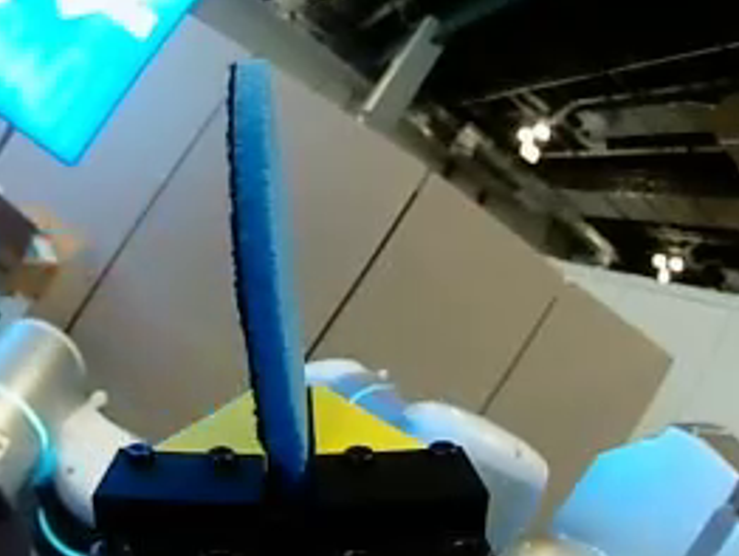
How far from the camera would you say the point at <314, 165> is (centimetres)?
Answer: Depth: 215 centimetres.
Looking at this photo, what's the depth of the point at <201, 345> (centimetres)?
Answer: Somewhere near 215 centimetres.
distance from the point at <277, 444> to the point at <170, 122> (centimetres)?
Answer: It's about 218 centimetres.
